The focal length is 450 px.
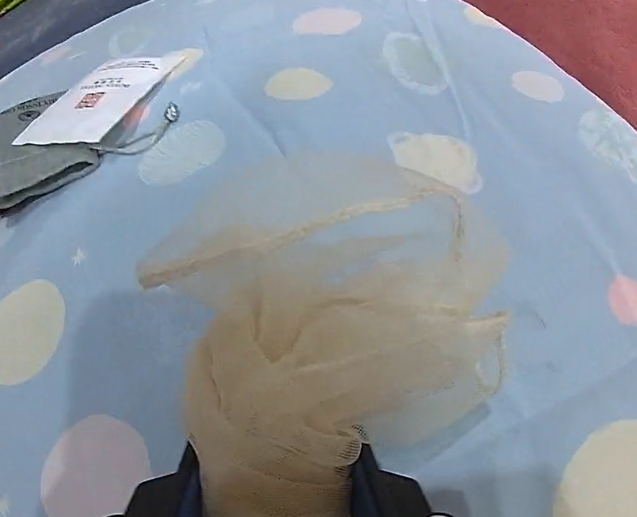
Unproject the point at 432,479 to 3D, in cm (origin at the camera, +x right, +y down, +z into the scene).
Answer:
(3.3, 6.0, 11.3)

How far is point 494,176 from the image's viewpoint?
0.174m

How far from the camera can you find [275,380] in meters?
0.103

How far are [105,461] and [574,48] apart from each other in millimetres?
432

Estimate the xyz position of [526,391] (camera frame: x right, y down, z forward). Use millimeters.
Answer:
(64, 38, 123)

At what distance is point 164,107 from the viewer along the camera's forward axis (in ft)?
0.799

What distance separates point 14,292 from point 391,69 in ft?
0.730

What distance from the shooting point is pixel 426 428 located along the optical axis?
12.1cm

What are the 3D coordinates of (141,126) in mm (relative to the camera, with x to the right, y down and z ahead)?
(-97, -77, 237)

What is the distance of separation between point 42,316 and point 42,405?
42mm

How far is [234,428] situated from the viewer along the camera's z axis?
9.8 cm

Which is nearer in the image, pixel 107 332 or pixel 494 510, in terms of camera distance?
pixel 494 510

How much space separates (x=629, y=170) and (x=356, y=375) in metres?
0.162

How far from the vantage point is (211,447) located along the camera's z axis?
9.8 centimetres

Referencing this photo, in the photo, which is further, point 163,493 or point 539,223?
point 539,223

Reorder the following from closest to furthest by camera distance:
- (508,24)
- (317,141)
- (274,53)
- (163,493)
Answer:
(163,493) < (317,141) < (274,53) < (508,24)

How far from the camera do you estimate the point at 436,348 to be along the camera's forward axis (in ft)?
0.383

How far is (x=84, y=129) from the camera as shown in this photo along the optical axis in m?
0.218

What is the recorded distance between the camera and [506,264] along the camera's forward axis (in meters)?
0.146

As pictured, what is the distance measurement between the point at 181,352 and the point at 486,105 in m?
0.176

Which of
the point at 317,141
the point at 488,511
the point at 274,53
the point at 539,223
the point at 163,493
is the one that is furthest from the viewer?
the point at 274,53

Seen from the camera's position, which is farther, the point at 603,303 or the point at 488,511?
the point at 603,303

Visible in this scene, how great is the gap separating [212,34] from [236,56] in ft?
0.170
